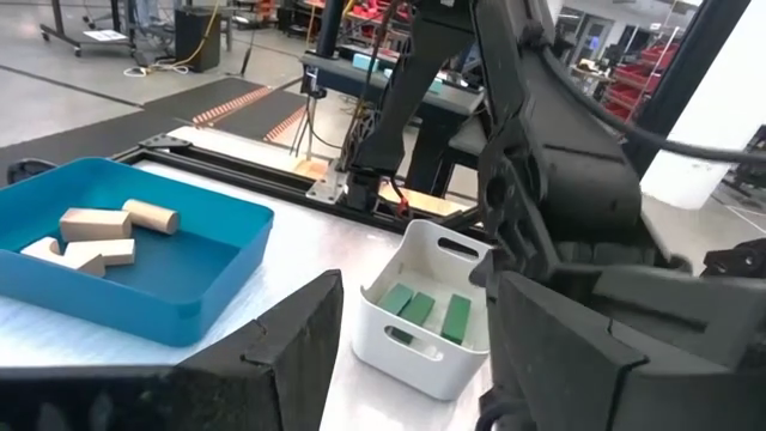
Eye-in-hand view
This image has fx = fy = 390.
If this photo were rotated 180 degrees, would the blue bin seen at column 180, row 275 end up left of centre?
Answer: no
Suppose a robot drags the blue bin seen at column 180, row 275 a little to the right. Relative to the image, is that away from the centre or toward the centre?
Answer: toward the centre
